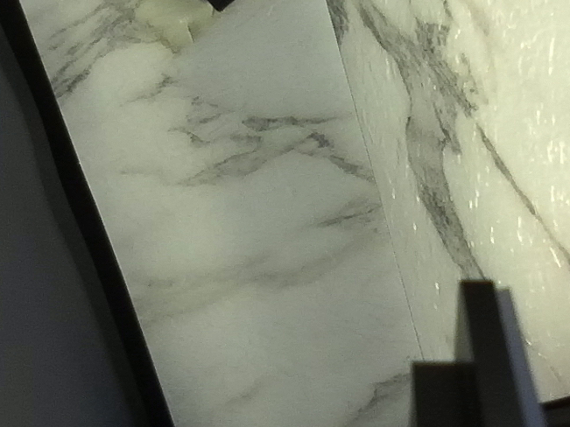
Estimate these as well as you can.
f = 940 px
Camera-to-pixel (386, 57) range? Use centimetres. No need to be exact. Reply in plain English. It's 52 cm away.
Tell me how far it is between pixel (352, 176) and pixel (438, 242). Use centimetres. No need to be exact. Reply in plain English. They're about 6 cm apart.
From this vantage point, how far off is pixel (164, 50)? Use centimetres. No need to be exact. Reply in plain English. Somewhere near 53 cm.
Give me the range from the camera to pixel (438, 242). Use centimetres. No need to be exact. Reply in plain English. Around 54 cm.
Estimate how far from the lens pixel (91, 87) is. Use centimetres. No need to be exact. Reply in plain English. Around 54 cm.
